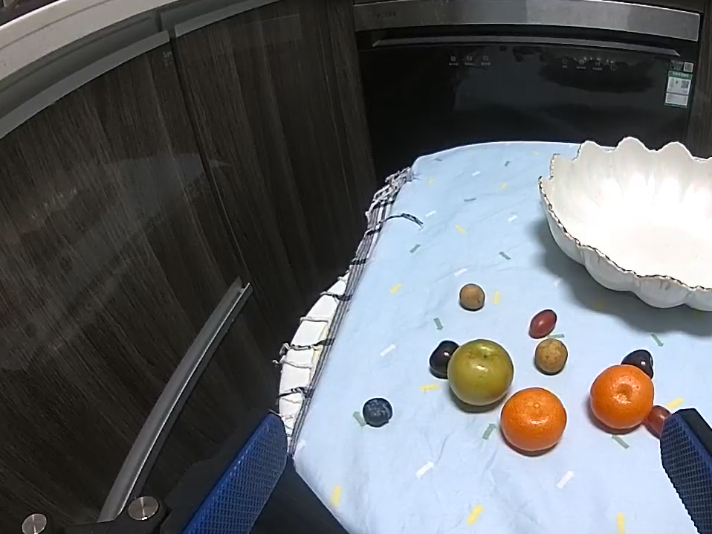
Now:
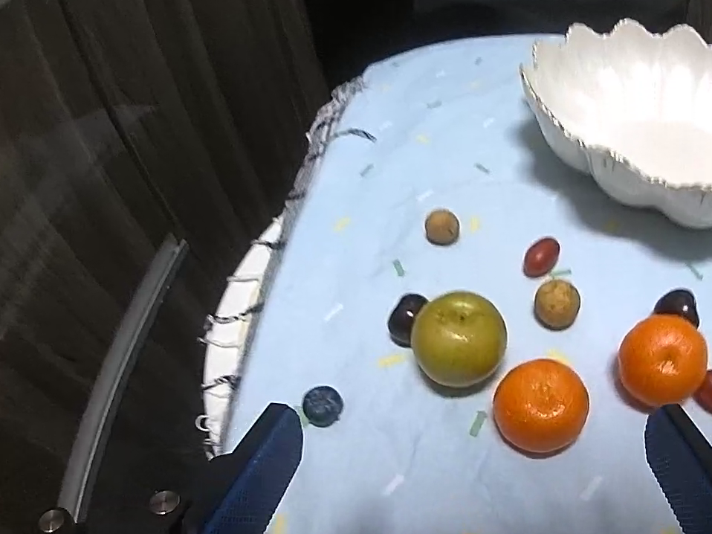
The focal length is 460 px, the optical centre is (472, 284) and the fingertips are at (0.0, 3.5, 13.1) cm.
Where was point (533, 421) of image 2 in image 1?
[527, 425]
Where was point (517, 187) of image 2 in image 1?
[530, 272]
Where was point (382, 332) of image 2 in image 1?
[424, 367]
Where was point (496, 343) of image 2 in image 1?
[506, 376]
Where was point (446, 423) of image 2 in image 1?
[467, 430]
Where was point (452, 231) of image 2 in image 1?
[479, 301]
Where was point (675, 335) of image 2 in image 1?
[629, 377]
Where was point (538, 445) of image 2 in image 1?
[529, 445]
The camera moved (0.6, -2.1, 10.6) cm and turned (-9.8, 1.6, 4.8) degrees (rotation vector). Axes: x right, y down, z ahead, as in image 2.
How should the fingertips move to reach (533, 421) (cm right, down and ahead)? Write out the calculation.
In image 1: (527, 425)
Lens distortion: small
Corrected for the turn = (527, 425) rotated by (9.8, -1.6, -4.8) degrees = (520, 338)
Shift in y = 338 - 421 = -83 px
Pixels from centre = 338 - 284 = 54 px
Depth = (focal length * move down - pixels from centre * move ahead) / shift = (460 * (-2.1) - 54 * 10.6) / (-83) = (-966 - 572.4) / (-83) = -1538.4 / (-83) = 18.5 cm
Right of the camera: about 2.6 cm
Down from the camera: about 5.7 cm
From the fingertips = (right, down, depth) - fingertips = (2.6, 5.7, 18.5) - (0.0, 3.5, 13.1) = (2.6, 2.2, 5.4) cm
If I closed now, would that point be between the fingertips? no
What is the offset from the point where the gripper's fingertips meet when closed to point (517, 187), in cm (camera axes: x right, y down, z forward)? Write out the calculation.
In image 1: (530, 272)
Lens distortion: small
Corrected for the turn = (530, 272) rotated by (9.8, -1.6, -4.8) degrees = (513, 188)
Shift in x = 513 - 517 = -4 px, too small to triangulate
Depth by eye: about 33.7 cm
Right of the camera = (x - centre x) * depth / focal length = (517 - 472) * 33.7 / 460 = 3.3 cm
Down from the camera = (y - centre y) * depth / focal length = (187 - 284) * 33.7 / 460 = -7.1 cm
From the fingertips = (right, down, depth) - fingertips = (3.3, -7.1, 33.7) - (0.0, 3.5, 13.1) = (3.3, -10.6, 20.6) cm
If I closed now, would that point be between the fingertips? no
